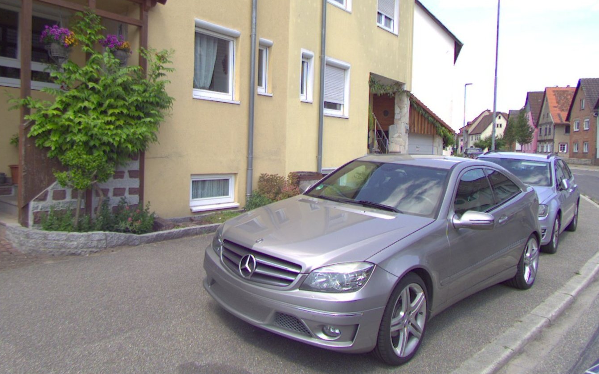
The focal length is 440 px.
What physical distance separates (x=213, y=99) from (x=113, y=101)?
2535mm

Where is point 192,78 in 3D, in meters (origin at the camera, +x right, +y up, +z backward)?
(-1.87, 1.82, -7.45)

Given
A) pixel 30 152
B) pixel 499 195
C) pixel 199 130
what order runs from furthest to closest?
pixel 199 130, pixel 30 152, pixel 499 195

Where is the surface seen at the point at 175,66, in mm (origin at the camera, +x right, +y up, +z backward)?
(-2095, 1953, -7142)

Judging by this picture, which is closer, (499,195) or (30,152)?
(499,195)

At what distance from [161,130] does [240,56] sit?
2.38m

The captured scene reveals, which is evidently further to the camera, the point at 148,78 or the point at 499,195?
the point at 148,78

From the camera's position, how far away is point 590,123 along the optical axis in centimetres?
5908

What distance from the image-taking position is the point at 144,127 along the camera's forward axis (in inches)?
227

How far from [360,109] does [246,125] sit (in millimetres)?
4735

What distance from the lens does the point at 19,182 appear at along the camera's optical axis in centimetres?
521

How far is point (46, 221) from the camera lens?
5.17 m

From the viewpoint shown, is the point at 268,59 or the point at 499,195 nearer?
the point at 499,195

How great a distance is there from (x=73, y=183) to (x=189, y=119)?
8.85ft

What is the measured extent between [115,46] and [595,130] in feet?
209

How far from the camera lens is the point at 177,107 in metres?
7.29

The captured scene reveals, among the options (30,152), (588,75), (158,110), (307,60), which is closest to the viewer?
(30,152)

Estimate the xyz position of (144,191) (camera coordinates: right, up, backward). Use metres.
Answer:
(-2.44, -0.08, -6.70)

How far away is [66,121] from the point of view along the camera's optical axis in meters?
5.21

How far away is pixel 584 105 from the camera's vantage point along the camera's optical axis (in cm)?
6067

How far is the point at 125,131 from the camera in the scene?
223 inches

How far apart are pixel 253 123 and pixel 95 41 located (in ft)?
11.6

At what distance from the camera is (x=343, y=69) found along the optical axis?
465 inches
